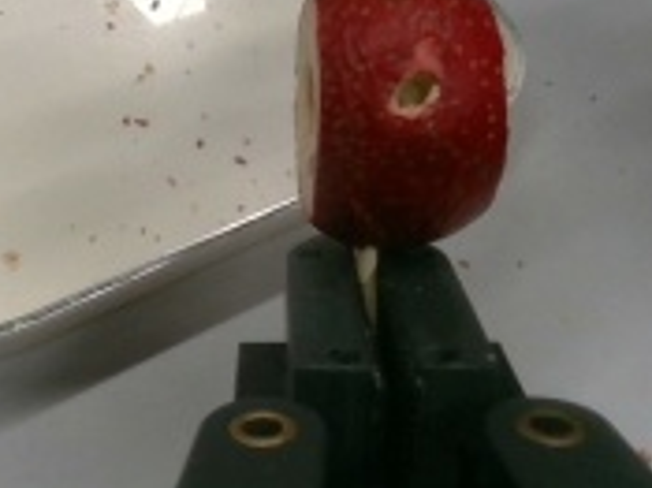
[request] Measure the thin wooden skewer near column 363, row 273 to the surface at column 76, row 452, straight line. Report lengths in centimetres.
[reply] 6.2 centimetres.
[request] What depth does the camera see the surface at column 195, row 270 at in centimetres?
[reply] 14.6 centimetres.
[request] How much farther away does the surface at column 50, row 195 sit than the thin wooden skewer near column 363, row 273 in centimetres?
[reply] 5.7 centimetres.
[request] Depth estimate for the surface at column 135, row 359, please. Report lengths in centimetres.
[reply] 13.8 centimetres.
